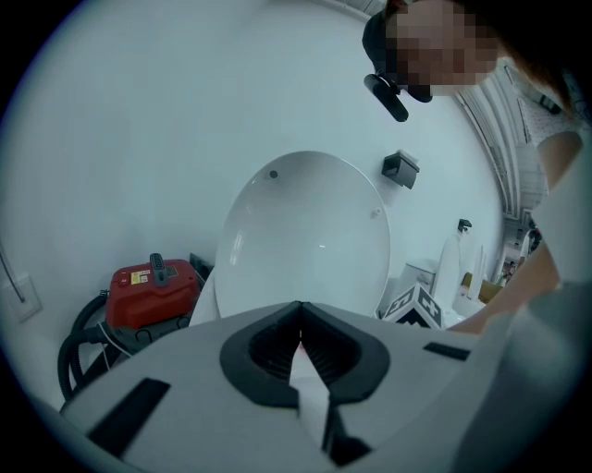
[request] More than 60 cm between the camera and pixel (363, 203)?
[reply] no
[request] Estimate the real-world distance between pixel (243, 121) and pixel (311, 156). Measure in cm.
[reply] Around 46.4 cm.
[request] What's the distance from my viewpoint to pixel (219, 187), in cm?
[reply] Its depth is about 52.0 cm.
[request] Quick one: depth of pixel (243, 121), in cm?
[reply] Roughly 47.6 cm.
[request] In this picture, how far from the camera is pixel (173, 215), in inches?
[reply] It's 19.7 in away.
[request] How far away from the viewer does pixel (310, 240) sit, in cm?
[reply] About 27.7 cm from the camera.
